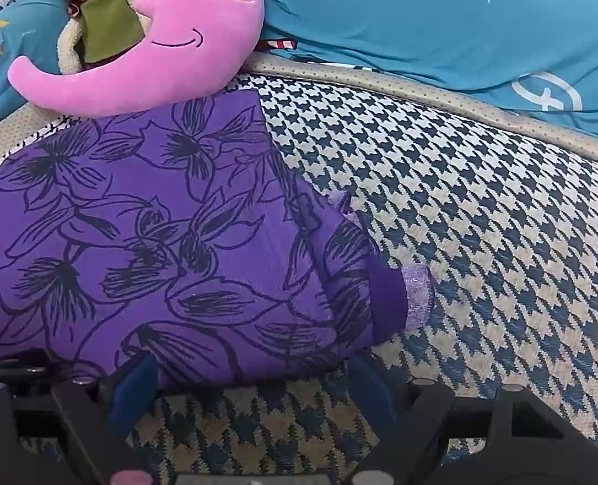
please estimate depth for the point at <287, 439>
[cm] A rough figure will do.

Estimated at 18 centimetres.

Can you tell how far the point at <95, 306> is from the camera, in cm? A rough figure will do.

Somewhere near 20 centimetres.

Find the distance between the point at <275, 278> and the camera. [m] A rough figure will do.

I'd say 0.22 metres.

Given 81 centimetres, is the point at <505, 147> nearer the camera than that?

yes

